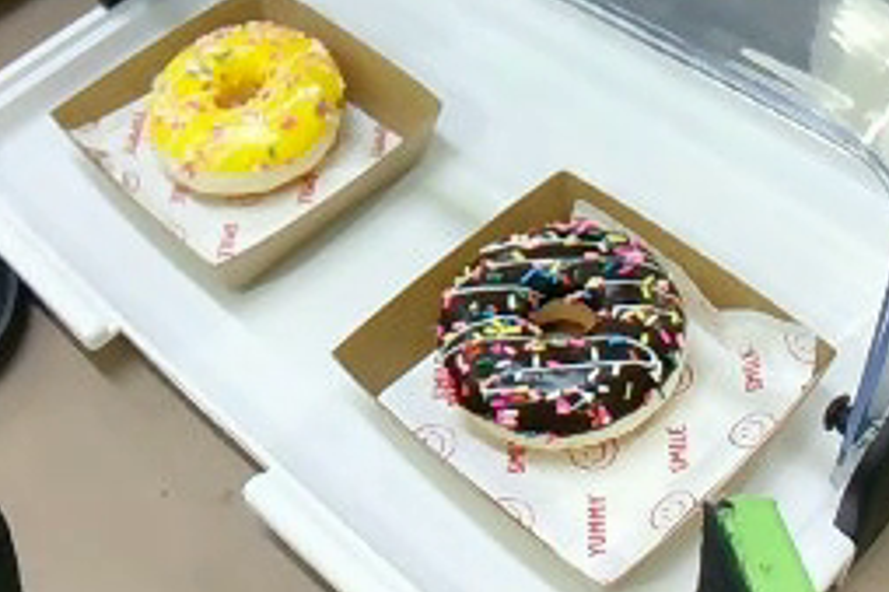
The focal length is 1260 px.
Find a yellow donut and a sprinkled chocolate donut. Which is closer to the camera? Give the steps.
Yellow donut: at (246, 110), depth ≈ 56.4 cm
Sprinkled chocolate donut: at (565, 320), depth ≈ 46.1 cm
Compare the depths: 46.1 < 56.4
Closer to the camera: sprinkled chocolate donut
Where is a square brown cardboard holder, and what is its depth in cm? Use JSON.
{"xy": [386, 92], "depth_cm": 58.2}
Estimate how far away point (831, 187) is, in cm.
53.8
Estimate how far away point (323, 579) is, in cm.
44.2
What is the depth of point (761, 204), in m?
0.536
